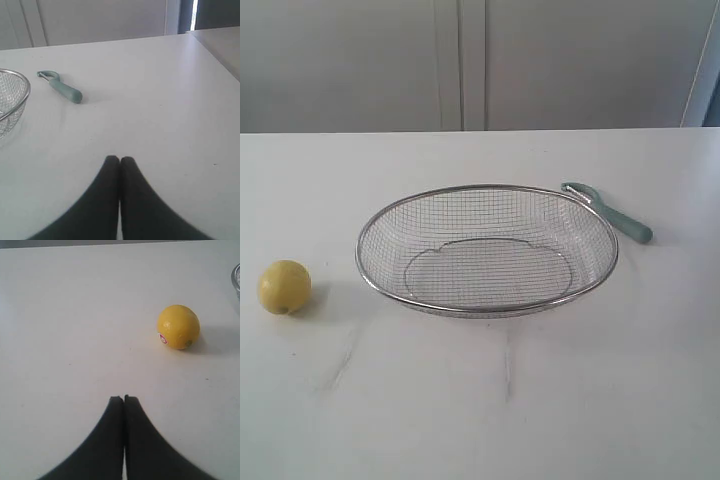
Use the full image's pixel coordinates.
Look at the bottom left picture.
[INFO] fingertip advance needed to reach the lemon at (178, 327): 19.7 centimetres
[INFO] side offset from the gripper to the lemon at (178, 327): right 7.2 centimetres
